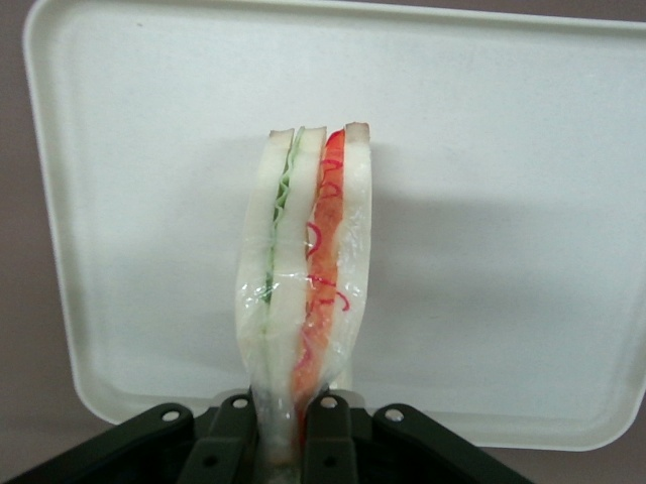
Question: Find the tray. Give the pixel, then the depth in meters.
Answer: (x=505, y=232), 0.236 m

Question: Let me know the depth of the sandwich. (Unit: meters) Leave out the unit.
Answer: 0.140

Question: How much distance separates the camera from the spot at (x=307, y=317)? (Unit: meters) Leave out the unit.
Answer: 0.136

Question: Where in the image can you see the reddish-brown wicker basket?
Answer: Can't see any reddish-brown wicker basket.

